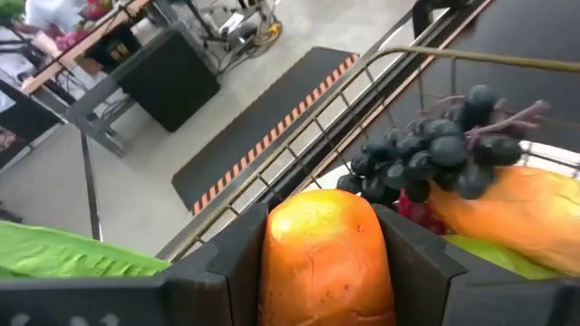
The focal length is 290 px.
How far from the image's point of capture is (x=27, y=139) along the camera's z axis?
3.731 meters

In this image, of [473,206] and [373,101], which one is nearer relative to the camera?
[473,206]

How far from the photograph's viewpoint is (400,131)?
0.695 feet

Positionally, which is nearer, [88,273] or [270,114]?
[88,273]

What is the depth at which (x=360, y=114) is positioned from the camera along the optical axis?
36.3 centimetres

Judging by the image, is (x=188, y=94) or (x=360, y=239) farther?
(x=188, y=94)

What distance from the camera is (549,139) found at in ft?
0.823

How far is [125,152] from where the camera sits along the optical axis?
261.9 cm

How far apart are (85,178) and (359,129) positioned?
303.3cm

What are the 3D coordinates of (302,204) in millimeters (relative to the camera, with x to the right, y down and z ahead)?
(3, 12, 89)

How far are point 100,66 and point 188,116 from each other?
1034mm

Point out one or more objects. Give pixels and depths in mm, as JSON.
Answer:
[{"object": "orange", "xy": [323, 258], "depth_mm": 77}, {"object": "yellow-orange mango", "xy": [517, 208], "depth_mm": 162}]

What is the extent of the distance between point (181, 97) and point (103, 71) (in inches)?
37.62

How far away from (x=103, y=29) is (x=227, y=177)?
173.2 centimetres

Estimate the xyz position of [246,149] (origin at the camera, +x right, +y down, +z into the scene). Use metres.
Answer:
(-0.294, -0.101, 1.861)

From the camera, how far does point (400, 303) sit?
8.0 cm

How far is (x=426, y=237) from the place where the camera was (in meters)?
0.077

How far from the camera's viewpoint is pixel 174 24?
7.611 ft
